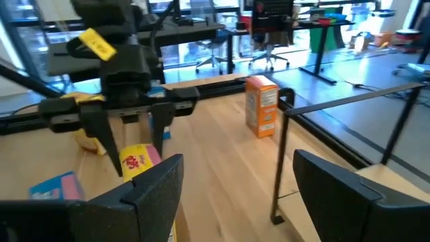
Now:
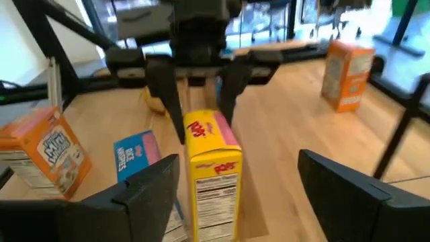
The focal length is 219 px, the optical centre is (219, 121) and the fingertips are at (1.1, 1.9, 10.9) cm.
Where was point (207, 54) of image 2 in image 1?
[135, 97]
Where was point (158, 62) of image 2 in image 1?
[91, 106]
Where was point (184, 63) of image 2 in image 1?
[115, 106]
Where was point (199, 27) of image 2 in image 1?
[126, 76]
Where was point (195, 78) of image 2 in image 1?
[128, 116]
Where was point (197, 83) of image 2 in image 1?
[131, 119]
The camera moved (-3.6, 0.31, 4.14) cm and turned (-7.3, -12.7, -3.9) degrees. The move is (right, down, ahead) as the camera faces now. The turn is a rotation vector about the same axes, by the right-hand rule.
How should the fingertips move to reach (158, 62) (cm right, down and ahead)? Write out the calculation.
Match in image 1: (91, 106)
Lens distortion: too large to triangulate
Estimated depth ≈ 22.0 cm
Right of the camera = (x − centre x) × depth / focal length = (158 − 219) × 22.0 / 219 = -6.1 cm
Down from the camera = (y − centre y) × depth / focal length = (62 − 121) × 22.0 / 219 = -5.9 cm
Offset = (right, down, depth) − fingertips = (-6.1, -5.9, 22.0) − (1.1, 1.9, 10.9) = (-7.2, -7.8, 11.1) cm
Between the fingers? no
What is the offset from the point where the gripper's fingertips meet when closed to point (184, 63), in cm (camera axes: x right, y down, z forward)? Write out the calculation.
Match in image 1: (115, 106)
Lens distortion: too large to triangulate
Estimated depth ≈ 23.2 cm
Right of the camera = (x − centre x) × depth / focal length = (184 − 219) × 23.2 / 219 = -3.7 cm
Down from the camera = (y − centre y) × depth / focal length = (63 − 121) × 23.2 / 219 = -6.1 cm
Offset = (right, down, depth) − fingertips = (-3.7, -6.1, 23.2) − (1.1, 1.9, 10.9) = (-4.8, -8.0, 12.3) cm
Between the fingers? no
